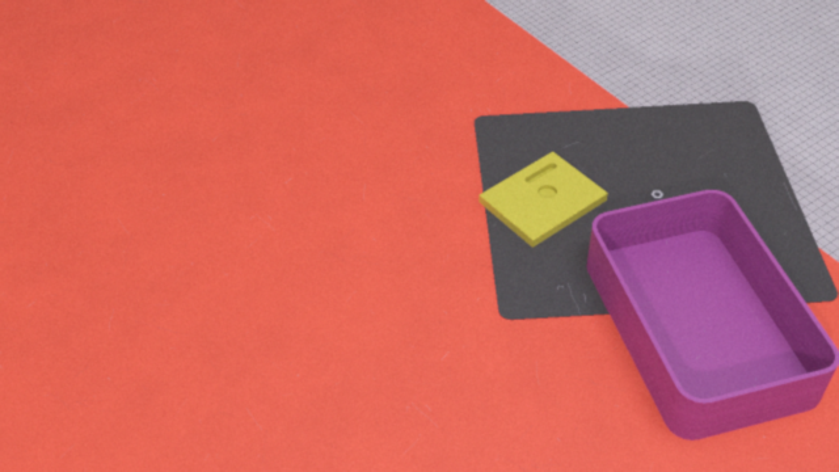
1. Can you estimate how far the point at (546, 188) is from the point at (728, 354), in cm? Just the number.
24.3
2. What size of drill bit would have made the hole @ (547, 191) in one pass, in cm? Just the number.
1.8
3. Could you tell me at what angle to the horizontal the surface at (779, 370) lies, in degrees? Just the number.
0
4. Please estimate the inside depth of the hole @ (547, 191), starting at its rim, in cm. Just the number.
0.5
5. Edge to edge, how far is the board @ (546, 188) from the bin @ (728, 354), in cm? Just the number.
4.3
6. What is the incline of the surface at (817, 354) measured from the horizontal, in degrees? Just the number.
90
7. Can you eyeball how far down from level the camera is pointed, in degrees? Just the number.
47
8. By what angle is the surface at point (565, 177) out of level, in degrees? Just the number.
0
